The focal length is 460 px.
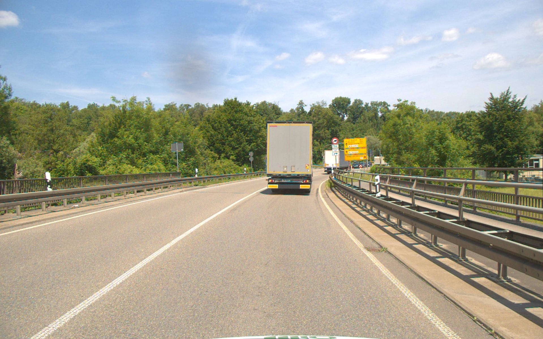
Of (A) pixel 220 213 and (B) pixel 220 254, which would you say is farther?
(A) pixel 220 213

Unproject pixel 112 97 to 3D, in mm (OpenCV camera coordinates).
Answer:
(-15582, -6354, 43662)

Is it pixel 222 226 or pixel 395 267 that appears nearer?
pixel 395 267

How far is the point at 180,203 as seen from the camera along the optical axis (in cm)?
1852

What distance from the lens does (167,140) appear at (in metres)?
38.1

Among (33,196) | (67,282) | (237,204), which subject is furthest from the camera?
(237,204)

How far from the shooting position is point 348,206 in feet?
56.5

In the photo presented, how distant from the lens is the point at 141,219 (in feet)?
43.1

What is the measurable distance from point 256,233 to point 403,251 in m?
3.60

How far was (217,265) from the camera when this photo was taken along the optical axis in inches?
289

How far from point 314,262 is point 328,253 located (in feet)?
2.60

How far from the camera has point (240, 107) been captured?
66468 mm

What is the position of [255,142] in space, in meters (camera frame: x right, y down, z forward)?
(-3.00, -3.41, 67.78)

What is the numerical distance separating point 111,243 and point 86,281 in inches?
122

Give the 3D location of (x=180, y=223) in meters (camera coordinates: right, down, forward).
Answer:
(-2.57, 1.46, 12.25)

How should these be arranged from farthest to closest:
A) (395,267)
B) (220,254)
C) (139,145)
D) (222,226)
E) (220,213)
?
1. (139,145)
2. (220,213)
3. (222,226)
4. (220,254)
5. (395,267)

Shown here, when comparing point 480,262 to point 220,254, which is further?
point 220,254

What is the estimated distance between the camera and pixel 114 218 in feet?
44.3

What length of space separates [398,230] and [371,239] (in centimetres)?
103

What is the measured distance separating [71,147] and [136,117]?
41950 millimetres

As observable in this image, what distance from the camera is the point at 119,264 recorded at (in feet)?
23.5

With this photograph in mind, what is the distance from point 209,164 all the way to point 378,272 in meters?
41.3

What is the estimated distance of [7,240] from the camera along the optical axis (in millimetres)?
9275
